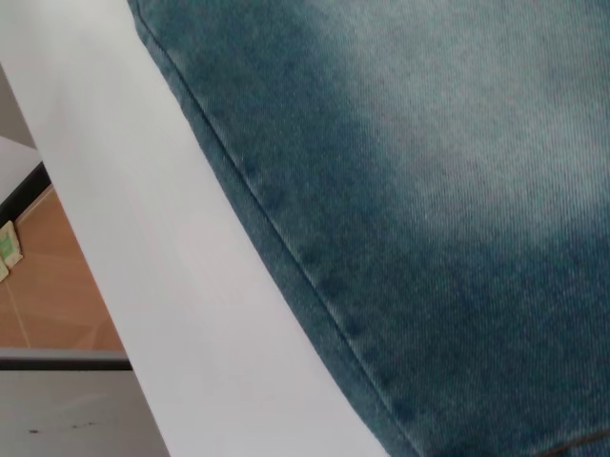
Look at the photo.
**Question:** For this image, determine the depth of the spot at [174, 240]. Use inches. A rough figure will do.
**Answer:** The distance from the camera to the spot at [174, 240] is 11 inches.

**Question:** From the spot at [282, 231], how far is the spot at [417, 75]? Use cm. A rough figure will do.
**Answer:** Taking depth into account, the spot at [282, 231] and the spot at [417, 75] are 8 centimeters apart.

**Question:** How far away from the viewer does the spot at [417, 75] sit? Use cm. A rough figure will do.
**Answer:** From the viewpoint of this photo, the spot at [417, 75] is 23 centimeters away.

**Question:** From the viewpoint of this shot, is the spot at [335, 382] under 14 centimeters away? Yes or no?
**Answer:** No

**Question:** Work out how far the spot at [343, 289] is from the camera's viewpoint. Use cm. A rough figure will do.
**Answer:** The distance between the lens and the spot at [343, 289] is 22 centimeters.

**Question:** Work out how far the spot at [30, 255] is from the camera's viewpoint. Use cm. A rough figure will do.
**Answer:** The spot at [30, 255] is at a depth of 150 centimeters.

